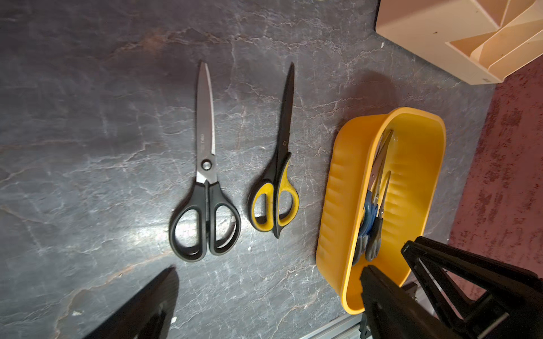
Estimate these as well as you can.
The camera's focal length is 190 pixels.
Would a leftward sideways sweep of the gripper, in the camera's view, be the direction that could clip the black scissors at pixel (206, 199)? yes
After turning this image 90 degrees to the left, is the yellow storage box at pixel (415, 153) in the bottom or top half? top
